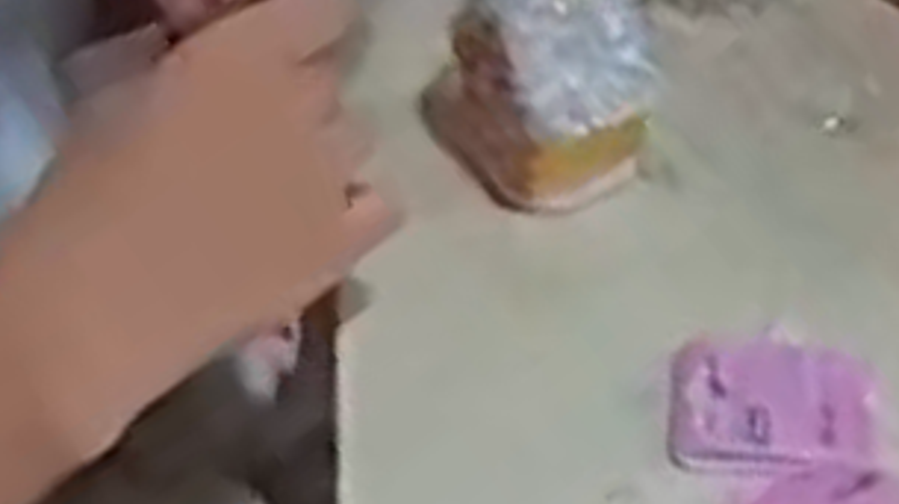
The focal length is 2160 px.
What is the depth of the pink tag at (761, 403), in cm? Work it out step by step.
Edge pixels: (669, 409), (877, 399)
Real size: about 6.0 cm
Size in pixels = sqrt((877 - 669)^2 + (409 - 399)^2) = 208 px
Distance = focal length * real size / size in pixels = 2160 * 6.0 / 208 = 62.3 cm
